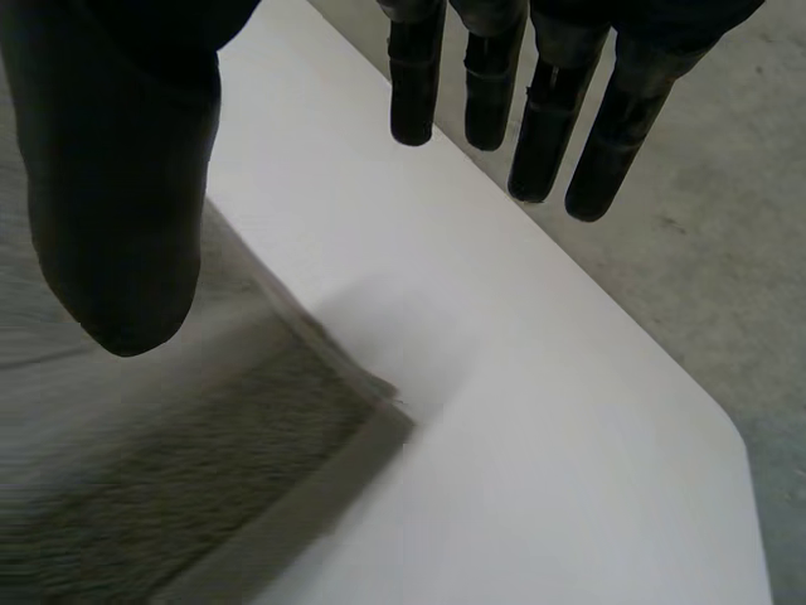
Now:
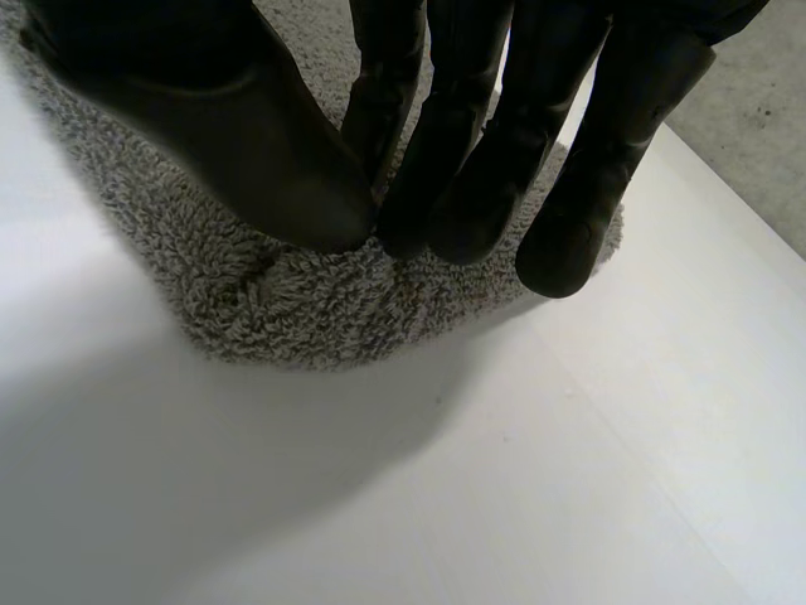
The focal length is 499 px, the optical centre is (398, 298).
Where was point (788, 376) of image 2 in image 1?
[513, 379]
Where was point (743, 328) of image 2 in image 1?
[473, 338]
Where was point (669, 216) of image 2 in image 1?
[411, 232]
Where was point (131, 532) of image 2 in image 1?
out of view
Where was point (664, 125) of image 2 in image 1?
[441, 137]
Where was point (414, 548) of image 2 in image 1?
out of view
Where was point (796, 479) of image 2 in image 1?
[498, 483]
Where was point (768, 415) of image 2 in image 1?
[481, 423]
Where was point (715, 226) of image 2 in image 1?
[469, 236]
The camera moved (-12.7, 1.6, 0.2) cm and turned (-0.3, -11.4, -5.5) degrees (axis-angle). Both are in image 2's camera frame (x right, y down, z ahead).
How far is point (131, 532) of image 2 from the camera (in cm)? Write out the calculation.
Match in image 1: out of view, so can't triangulate
Estimated depth ≈ 14.8 cm
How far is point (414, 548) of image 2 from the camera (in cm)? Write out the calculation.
Match in image 1: out of view, so can't triangulate
Estimated depth ≈ 18.0 cm
